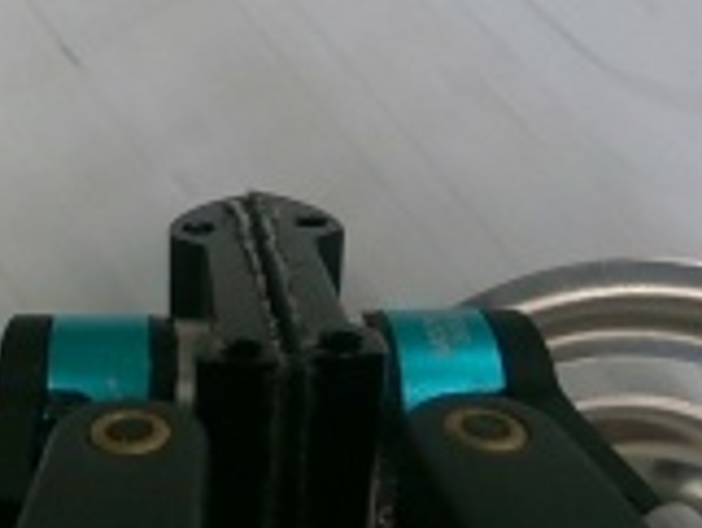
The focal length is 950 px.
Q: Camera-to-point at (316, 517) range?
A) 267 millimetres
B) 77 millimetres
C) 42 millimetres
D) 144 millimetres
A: B
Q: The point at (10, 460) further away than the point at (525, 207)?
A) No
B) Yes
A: A
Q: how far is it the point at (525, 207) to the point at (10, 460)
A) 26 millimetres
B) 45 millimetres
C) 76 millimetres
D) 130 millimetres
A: C
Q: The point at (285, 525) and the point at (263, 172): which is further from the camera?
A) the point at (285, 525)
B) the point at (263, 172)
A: B
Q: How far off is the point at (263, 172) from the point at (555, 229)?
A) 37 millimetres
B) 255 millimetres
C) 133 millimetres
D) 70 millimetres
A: A
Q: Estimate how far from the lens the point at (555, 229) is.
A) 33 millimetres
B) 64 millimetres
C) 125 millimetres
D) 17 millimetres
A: C
